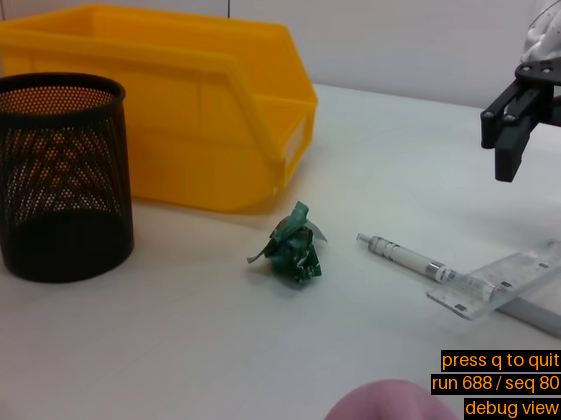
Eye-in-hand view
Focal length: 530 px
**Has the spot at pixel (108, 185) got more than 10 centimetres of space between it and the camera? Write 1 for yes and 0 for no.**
1

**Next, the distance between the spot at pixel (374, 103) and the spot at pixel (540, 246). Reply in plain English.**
35.7 centimetres

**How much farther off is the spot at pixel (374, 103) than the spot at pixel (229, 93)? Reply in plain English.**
35.4 centimetres, approximately.

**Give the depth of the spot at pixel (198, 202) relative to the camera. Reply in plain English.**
Roughly 40.4 centimetres from the viewpoint.

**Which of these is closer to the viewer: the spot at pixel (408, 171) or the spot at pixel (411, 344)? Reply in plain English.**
Closer: the spot at pixel (411, 344)

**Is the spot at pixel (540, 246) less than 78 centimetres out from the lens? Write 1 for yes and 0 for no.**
1

